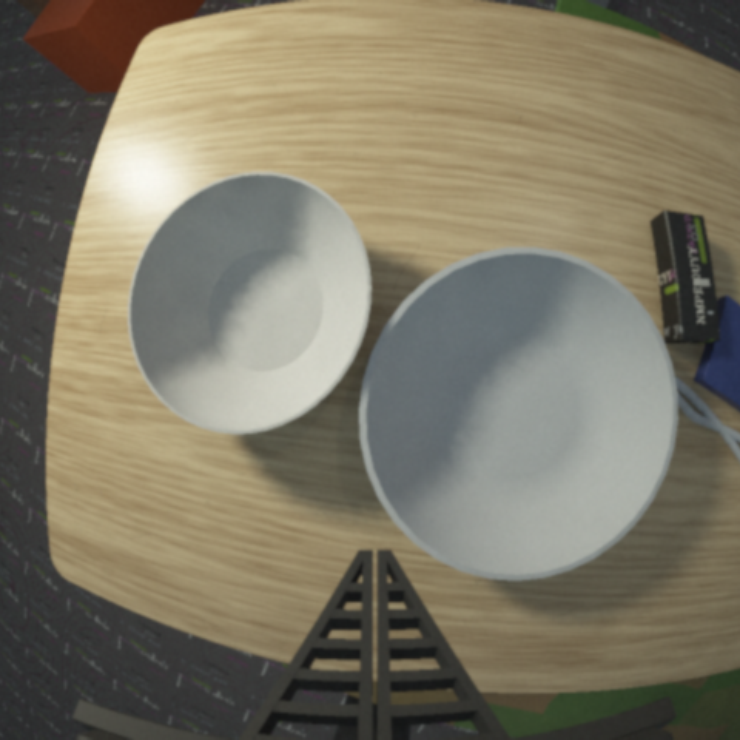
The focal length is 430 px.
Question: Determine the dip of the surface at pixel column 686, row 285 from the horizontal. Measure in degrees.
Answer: About 0°.

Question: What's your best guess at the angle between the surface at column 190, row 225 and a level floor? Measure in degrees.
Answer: About 59°.

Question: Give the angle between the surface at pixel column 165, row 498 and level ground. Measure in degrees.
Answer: About 0°.

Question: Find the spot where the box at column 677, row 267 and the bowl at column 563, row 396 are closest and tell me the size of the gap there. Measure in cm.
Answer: About 2.5 centimeters.

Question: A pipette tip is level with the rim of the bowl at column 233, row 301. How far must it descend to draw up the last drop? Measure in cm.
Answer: About 3.6 centimeters.

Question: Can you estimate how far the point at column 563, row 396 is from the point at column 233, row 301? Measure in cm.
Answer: About 18.0 centimeters.

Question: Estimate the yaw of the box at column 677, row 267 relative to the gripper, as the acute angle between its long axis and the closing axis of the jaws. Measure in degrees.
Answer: About 90°.

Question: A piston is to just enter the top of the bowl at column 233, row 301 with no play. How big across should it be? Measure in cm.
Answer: About 12.1 centimeters.

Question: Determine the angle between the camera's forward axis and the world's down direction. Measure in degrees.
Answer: About 7°.

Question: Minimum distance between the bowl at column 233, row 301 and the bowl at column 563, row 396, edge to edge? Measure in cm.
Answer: About 0.6 centimeters.

